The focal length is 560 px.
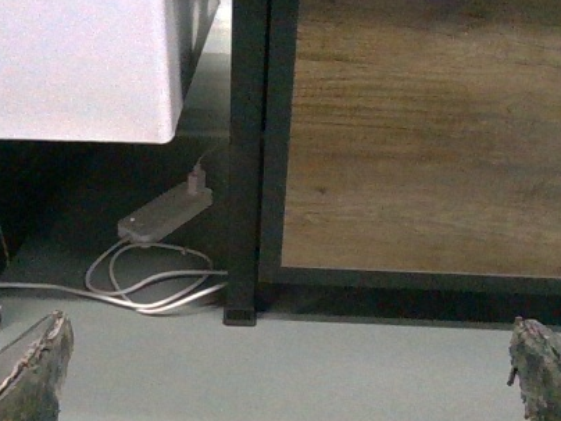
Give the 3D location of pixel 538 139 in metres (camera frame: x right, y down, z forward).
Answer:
(0.327, -0.090, 0.730)

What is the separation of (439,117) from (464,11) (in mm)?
131

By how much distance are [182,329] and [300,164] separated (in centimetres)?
32.7

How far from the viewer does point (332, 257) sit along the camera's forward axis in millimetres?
813

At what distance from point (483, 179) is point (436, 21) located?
0.227m

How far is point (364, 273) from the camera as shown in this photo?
828mm

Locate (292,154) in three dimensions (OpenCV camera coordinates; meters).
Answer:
(0.014, -0.071, 0.718)

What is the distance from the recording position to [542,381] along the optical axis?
0.307 feet

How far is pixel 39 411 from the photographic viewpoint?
0.084 meters

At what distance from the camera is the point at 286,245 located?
0.798 m

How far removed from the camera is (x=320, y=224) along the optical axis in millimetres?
780

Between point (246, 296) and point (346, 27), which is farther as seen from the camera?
point (246, 296)

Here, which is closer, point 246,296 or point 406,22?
point 406,22

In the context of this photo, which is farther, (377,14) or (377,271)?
(377,271)

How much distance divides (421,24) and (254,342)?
495 mm

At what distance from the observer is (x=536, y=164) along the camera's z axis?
748 millimetres

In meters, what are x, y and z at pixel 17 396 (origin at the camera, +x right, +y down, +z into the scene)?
(-0.038, 0.027, 0.077)

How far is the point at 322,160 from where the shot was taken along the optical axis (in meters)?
0.733

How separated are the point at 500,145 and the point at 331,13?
11.00 inches

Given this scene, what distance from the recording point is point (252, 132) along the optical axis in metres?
0.693

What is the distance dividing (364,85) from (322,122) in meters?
0.069
